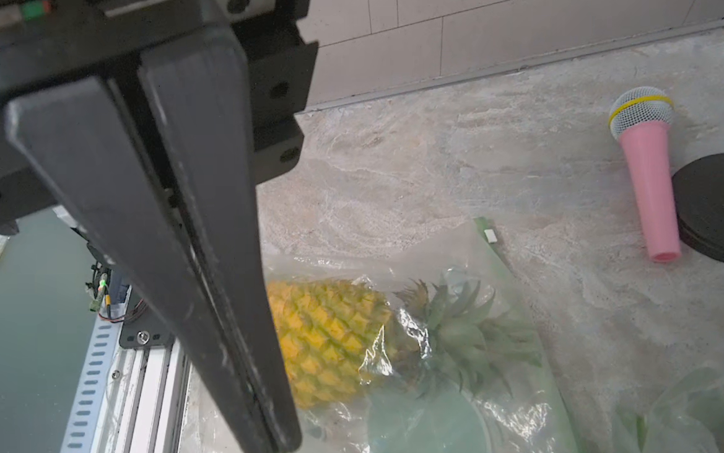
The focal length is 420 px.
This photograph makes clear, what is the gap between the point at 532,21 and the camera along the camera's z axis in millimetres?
675

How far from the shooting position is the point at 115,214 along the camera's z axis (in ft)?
0.25

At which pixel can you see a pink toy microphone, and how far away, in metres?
(646,173), 0.479 metres

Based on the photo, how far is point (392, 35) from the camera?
66.0 cm

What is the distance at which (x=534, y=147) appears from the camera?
0.55 m

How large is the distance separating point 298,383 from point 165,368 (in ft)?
0.68

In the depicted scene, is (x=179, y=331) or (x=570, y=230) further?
(x=570, y=230)

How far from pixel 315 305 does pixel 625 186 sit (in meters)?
0.36

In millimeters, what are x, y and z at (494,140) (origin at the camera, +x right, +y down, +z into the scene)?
(155, -96, 566)

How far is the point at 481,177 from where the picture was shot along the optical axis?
53.8 cm

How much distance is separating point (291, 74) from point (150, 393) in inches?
17.10

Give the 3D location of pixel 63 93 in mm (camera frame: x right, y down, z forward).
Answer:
(-58, -24, 73)

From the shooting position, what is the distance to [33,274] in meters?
0.54

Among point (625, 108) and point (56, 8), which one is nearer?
point (56, 8)

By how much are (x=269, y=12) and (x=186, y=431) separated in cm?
42.0

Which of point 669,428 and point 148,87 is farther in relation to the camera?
point 669,428

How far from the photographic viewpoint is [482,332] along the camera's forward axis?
1.222 ft

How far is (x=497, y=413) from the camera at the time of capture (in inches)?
15.41
